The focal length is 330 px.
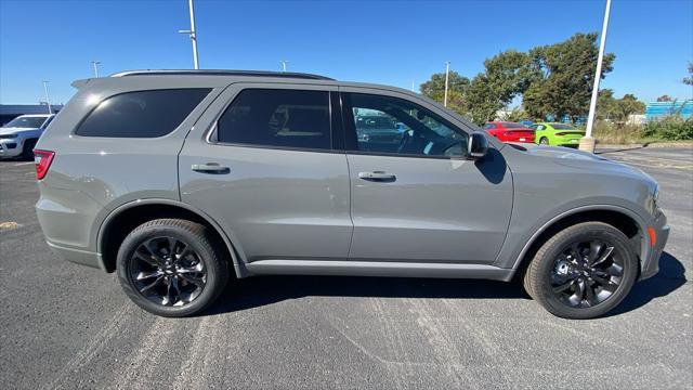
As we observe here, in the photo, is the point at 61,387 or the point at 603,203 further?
the point at 603,203

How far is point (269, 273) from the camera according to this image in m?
2.69

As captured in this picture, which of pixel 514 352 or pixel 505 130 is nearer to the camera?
pixel 514 352

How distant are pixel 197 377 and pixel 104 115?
6.76ft

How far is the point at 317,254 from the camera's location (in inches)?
104

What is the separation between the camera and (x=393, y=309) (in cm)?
286

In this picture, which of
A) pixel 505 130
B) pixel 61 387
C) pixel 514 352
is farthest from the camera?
pixel 505 130

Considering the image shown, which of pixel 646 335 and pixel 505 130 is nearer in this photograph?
pixel 646 335

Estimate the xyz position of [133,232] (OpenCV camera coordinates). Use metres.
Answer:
(-1.66, 0.29, 2.59)

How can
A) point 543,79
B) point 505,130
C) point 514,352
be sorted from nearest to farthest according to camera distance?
point 514,352 < point 505,130 < point 543,79

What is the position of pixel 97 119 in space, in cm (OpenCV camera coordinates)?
(-193, -58, 258)

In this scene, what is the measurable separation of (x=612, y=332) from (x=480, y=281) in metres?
1.08

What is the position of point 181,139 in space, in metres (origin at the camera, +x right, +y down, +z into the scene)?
(-1.24, -0.42, 2.50)

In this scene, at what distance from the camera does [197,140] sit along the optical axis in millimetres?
2500

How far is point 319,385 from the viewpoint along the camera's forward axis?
2.06 metres

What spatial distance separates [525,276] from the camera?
283 centimetres

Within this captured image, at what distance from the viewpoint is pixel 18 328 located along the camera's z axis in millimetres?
2521

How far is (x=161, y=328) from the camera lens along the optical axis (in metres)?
2.58

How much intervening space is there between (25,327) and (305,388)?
7.42ft

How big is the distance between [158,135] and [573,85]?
141ft

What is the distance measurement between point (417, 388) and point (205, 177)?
6.63ft

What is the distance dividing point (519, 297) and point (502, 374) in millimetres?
1106

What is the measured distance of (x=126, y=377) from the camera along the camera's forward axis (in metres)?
2.09
